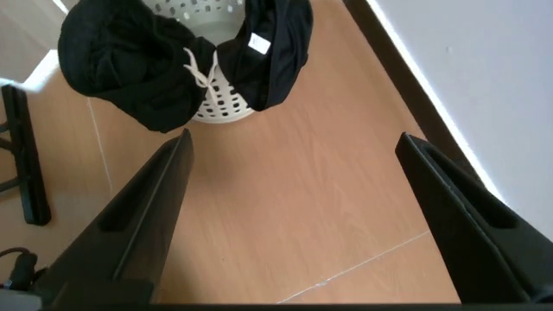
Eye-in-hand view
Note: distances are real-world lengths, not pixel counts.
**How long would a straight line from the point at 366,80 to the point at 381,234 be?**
around 42.9 cm

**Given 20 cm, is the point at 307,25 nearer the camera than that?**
no

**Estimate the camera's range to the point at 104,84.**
around 43.2 cm

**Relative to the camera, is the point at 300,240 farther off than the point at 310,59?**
no

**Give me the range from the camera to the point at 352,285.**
around 65.5 cm

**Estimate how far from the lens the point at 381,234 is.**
around 69.0 cm

